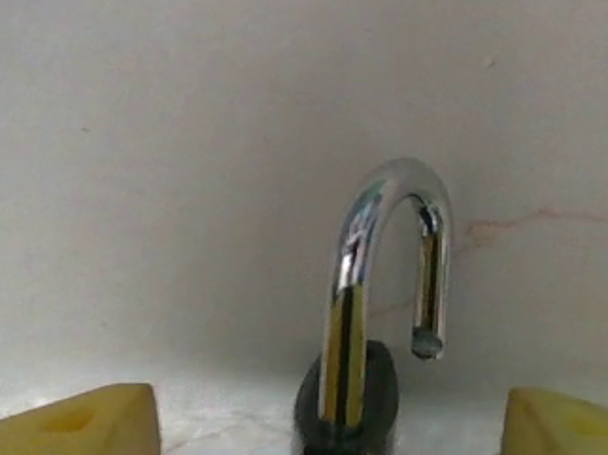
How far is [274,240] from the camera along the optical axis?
110 mm

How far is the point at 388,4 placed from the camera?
100 mm

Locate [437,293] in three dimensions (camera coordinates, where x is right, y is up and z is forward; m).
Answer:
(0.019, -0.009, 0.107)

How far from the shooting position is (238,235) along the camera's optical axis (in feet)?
0.364

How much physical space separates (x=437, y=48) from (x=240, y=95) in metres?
0.029

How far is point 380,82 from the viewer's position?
10.2 cm

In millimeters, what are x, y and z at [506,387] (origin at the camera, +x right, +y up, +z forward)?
(30, -23, 111)

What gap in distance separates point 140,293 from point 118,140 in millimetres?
24

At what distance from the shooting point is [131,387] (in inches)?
3.56

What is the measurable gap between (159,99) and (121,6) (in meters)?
0.014

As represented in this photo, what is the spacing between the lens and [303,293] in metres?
0.112

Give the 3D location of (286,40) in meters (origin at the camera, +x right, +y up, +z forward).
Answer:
(-0.003, 0.026, 0.103)

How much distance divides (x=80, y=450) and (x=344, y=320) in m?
0.032

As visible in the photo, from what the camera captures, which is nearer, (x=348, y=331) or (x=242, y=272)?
(x=348, y=331)

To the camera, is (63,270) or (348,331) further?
(63,270)

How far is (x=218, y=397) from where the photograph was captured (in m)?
0.118

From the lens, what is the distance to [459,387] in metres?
0.112

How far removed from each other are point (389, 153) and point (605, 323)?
3.9 centimetres

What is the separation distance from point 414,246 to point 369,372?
0.74 inches

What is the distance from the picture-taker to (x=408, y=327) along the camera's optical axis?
111 millimetres
